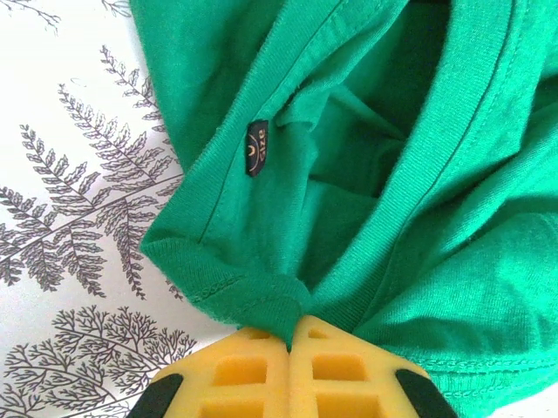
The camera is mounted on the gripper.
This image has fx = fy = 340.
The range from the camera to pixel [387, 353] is 70 mm.
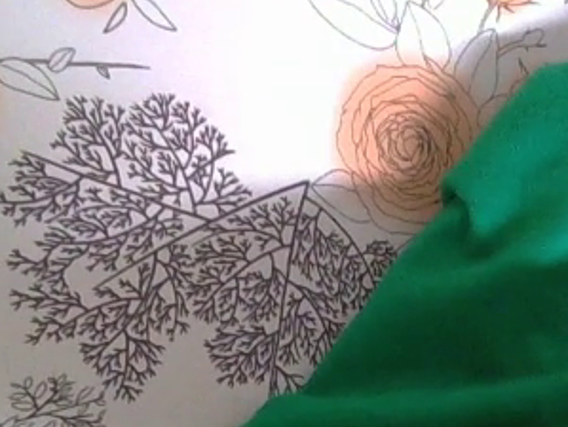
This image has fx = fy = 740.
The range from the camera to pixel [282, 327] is 158 mm.
